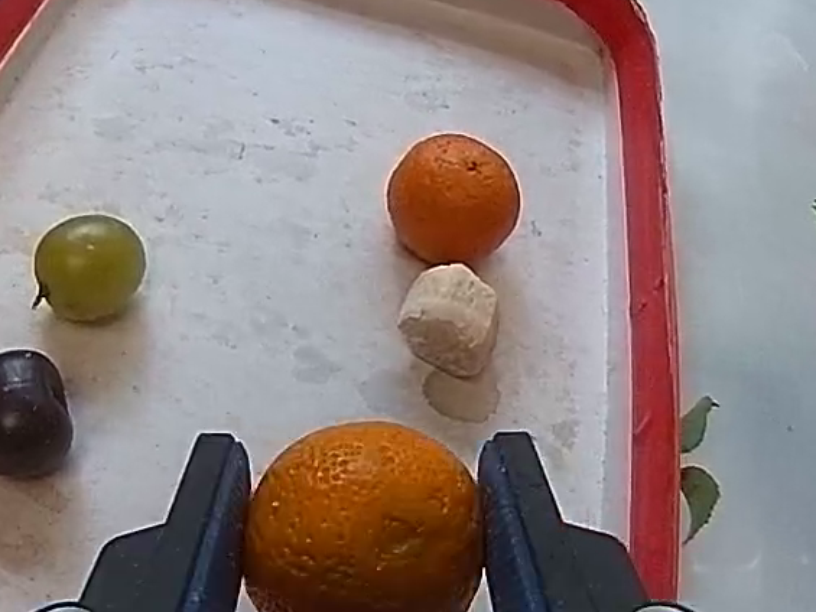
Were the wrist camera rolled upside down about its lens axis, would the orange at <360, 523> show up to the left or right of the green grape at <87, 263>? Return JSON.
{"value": "left"}

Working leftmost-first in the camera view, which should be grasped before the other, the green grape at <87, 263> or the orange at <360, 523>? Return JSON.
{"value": "the green grape"}

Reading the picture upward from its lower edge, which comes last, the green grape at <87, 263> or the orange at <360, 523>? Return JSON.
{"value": "the green grape"}

